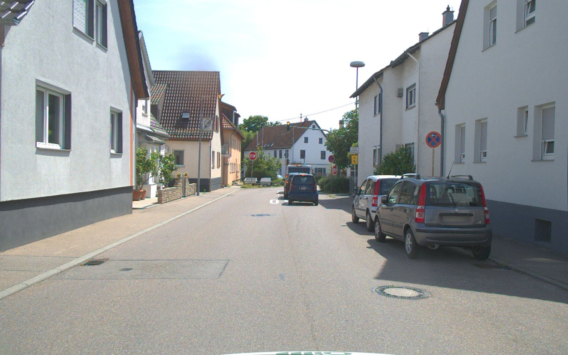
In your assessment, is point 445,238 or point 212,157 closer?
point 445,238

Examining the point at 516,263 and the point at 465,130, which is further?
the point at 465,130

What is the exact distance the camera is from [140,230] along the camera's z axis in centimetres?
1266

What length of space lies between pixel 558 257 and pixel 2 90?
34.9ft

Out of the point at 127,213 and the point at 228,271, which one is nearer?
the point at 228,271

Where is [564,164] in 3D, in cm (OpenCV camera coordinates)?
(549, -20, 952)

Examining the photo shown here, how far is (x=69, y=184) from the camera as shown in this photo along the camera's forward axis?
447 inches

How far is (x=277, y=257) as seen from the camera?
8778mm

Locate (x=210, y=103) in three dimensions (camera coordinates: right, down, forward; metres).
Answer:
(-6.38, -5.50, 38.90)

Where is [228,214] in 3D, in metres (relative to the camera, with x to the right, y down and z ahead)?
(-2.29, 1.44, 18.31)

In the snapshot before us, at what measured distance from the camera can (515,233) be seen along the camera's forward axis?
1136cm

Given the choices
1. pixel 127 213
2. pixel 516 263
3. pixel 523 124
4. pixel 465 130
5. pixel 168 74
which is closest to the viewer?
pixel 516 263

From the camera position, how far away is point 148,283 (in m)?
6.65

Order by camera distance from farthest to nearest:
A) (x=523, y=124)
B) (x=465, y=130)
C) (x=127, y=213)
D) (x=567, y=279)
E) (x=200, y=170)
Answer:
(x=200, y=170) → (x=127, y=213) → (x=465, y=130) → (x=523, y=124) → (x=567, y=279)

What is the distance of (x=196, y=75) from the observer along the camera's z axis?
40.6m

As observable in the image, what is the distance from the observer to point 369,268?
797 centimetres

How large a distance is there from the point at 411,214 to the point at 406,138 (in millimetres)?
16518

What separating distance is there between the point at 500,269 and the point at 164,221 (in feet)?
33.5

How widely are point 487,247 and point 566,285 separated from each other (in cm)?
212

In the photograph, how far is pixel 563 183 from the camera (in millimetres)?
9527

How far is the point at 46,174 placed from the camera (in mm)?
10209

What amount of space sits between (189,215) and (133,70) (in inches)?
206

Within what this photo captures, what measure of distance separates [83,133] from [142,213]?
5462mm
